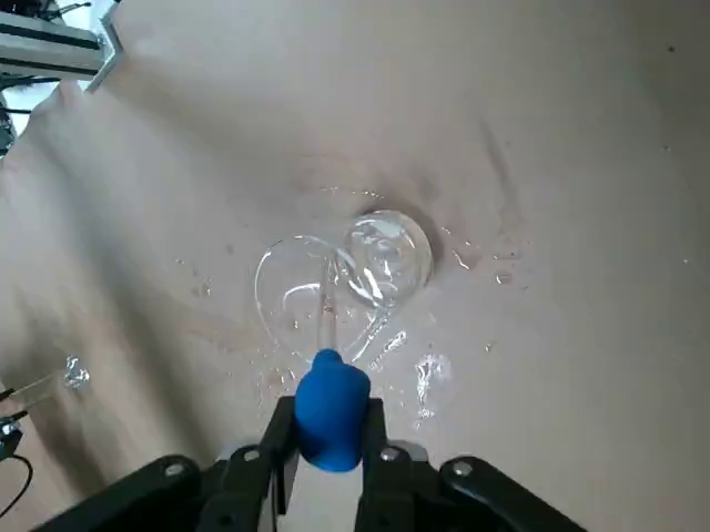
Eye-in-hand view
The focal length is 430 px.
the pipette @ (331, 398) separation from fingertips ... 2.4 centimetres
